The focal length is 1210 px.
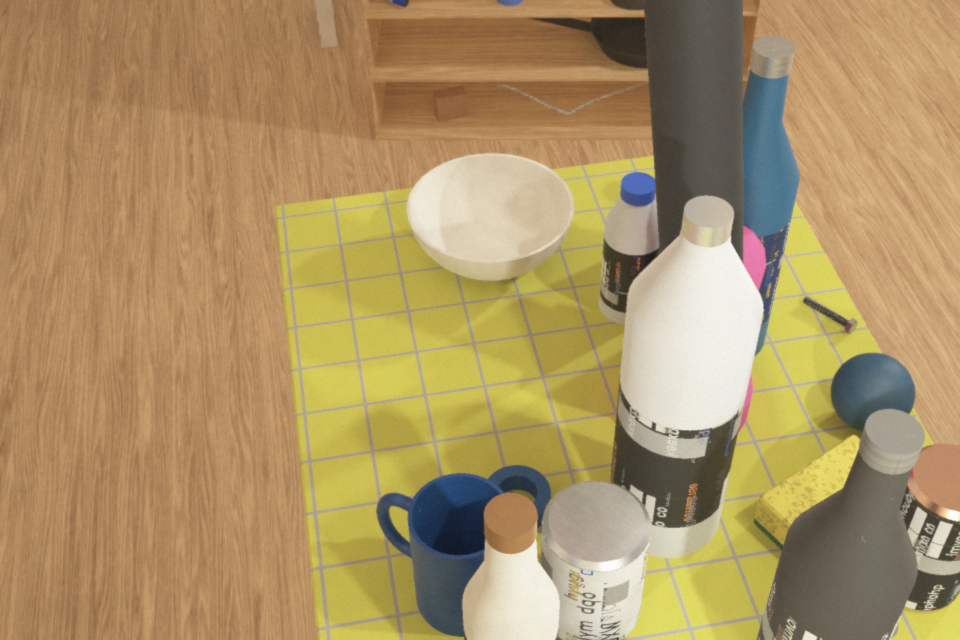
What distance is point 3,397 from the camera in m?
2.20

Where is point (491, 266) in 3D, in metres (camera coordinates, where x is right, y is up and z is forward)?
(0.010, 0.048, 1.081)

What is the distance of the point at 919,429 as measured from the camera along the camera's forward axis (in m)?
0.62

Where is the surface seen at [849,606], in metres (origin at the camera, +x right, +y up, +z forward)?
(0.208, -0.162, 0.680)

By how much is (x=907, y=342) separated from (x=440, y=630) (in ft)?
5.26

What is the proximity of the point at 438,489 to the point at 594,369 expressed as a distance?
0.25 meters

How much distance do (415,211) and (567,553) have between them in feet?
1.47

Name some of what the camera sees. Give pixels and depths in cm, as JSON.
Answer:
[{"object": "mug", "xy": [446, 531], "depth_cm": 90.1}, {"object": "bottle", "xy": [685, 379], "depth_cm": 77.8}]

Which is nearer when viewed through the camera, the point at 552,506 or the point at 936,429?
the point at 552,506

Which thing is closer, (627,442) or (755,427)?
(627,442)

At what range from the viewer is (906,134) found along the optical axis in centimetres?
268.5

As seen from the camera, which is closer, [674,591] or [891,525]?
[891,525]

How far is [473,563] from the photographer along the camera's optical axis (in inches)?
32.06

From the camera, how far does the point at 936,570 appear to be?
84.6 cm

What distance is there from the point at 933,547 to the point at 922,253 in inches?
67.32

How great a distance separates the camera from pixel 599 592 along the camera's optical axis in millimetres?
814

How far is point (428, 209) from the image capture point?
1170 millimetres

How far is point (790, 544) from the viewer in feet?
2.32
